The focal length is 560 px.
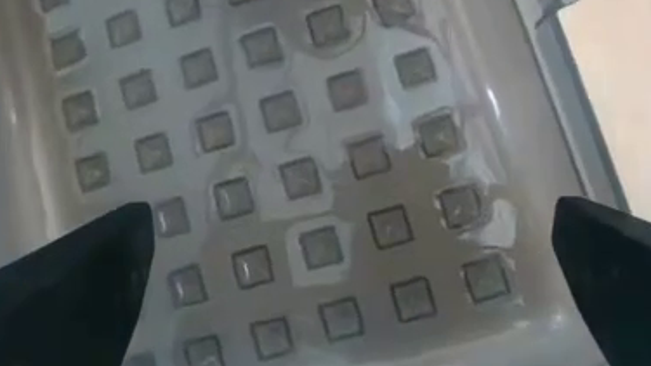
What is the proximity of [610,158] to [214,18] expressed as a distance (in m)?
0.102

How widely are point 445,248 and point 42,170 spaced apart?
0.344ft

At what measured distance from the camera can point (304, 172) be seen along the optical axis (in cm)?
13.8

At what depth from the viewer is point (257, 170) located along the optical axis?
0.457 ft

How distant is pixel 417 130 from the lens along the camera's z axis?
0.135 metres

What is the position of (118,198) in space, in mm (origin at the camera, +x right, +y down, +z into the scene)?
(-53, 4, 143)

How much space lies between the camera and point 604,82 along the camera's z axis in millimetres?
133

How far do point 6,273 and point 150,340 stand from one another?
0.235ft

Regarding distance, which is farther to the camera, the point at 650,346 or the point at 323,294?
the point at 323,294

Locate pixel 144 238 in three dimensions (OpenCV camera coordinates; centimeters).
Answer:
(-3.2, 1.0, 10.0)

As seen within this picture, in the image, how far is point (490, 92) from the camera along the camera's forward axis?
13.4 cm

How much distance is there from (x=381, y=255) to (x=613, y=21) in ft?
0.259

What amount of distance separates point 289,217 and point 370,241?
0.81 inches

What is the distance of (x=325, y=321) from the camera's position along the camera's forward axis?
137mm

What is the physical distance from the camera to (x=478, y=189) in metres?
0.133

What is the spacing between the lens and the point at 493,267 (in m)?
0.132

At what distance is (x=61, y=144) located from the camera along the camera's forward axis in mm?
145

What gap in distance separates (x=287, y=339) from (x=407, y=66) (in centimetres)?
7.2

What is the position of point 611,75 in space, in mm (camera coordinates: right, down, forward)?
(68, -26, 132)

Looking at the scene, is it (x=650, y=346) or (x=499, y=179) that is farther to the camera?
(x=499, y=179)
